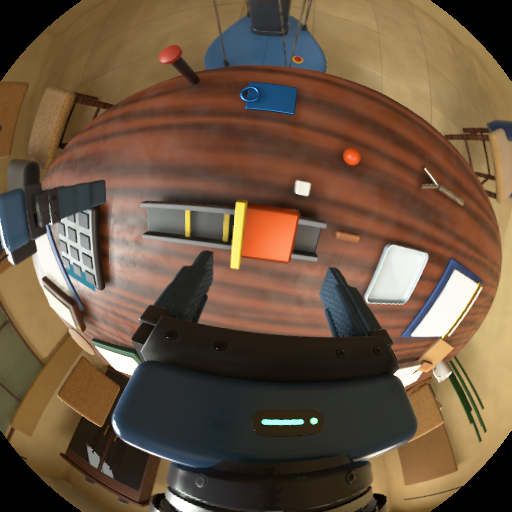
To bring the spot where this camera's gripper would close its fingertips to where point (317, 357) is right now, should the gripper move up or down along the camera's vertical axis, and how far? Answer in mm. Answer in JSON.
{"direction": "down", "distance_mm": 20}

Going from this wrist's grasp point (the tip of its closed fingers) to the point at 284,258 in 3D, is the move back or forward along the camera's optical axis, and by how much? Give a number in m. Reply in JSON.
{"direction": "forward", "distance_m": 0.111}

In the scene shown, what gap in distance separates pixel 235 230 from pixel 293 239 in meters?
0.081

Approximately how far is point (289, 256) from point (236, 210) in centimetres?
10.1

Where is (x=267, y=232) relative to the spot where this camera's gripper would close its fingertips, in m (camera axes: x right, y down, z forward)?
(0.004, -0.046, 0.096)

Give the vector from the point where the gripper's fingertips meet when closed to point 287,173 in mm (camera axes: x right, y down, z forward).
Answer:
(34, -133, 94)

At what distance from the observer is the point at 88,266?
12.06 inches

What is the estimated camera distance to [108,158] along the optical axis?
0.774 ft

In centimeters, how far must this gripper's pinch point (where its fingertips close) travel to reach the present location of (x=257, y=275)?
17.0

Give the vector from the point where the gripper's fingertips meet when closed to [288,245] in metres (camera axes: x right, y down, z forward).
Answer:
(0.034, -0.029, 0.102)

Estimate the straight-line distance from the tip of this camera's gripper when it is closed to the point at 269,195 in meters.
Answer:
0.151

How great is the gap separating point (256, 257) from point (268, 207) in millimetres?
73

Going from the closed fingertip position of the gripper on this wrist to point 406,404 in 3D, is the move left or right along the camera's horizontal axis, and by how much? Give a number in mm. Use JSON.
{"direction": "right", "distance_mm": 38}

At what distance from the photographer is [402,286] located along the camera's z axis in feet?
1.032

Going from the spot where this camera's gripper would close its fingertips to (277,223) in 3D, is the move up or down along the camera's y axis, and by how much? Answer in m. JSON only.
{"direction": "up", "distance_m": 0.058}

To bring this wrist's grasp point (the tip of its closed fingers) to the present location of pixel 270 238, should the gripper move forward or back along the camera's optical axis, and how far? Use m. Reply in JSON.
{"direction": "forward", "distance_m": 0.100}

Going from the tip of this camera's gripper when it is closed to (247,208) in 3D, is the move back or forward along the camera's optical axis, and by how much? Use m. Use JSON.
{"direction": "forward", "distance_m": 0.084}

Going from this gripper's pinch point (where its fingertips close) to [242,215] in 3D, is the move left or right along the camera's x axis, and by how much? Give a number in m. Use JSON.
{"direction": "left", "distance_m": 0.027}

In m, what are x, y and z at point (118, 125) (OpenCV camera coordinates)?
(-0.245, -0.233, 0.210)

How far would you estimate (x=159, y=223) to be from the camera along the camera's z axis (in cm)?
27.2
